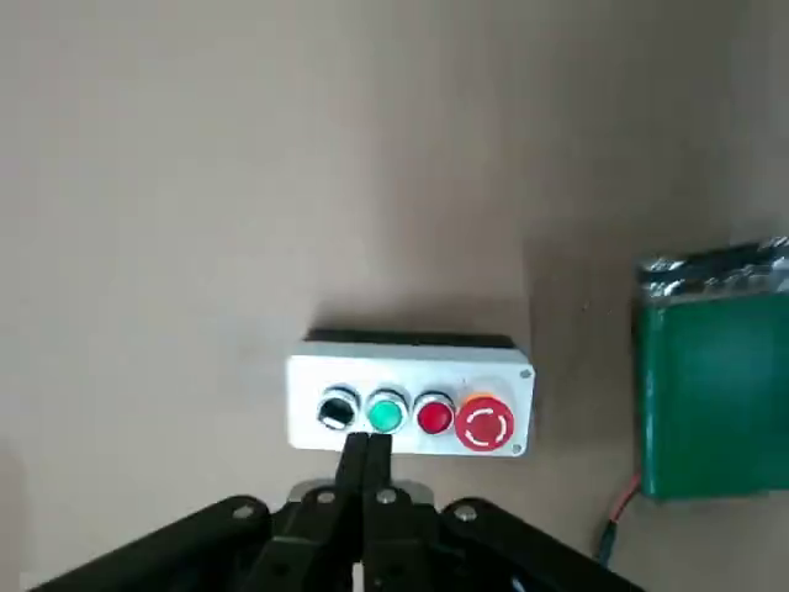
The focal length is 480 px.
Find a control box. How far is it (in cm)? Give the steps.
Position in the image: (310, 426)
Edge pixels: (286, 386), (532, 398)
Size in pixels = √((532 − 286)² + (398 − 386)²) = 246 px
Actual size ≈ 17.2 cm
Distance = focal length × actual size / size in pixels = 480 × 17.2 / 246 = 33.6 cm
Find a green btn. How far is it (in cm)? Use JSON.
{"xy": [385, 416], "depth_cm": 32.6}
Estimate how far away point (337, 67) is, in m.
0.34
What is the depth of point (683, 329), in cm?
32.2
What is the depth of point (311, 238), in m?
0.37
